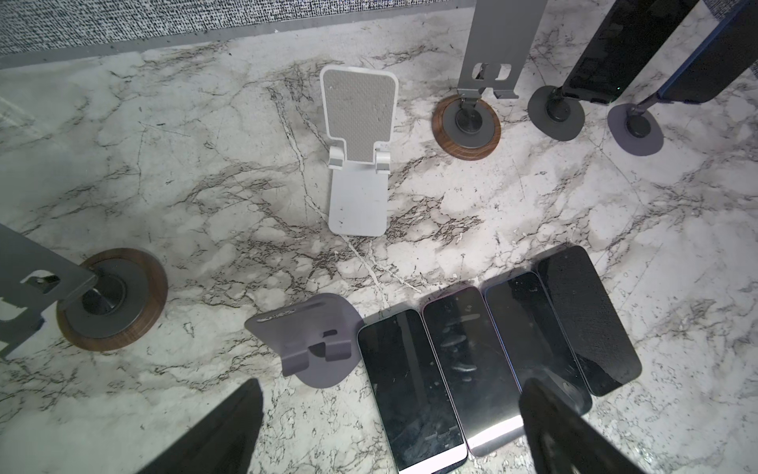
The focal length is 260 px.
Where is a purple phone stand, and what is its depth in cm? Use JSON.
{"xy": [309, 331], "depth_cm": 20.7}
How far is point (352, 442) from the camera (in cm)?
25.7
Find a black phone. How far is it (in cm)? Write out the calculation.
Position in the image: (417, 413)
Endpoints: (377, 407), (444, 385)
Size in the image = √((444 − 377)² + (407 − 385)²) = 71 px
Real size ≈ 7.0 cm
Distance = focal length × real size / size in the image = 260 × 7.0 / 71 = 25.6 cm
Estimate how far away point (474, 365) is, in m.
0.277
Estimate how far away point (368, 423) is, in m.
0.262
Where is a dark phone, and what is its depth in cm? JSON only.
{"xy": [538, 351], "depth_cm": 28.7}
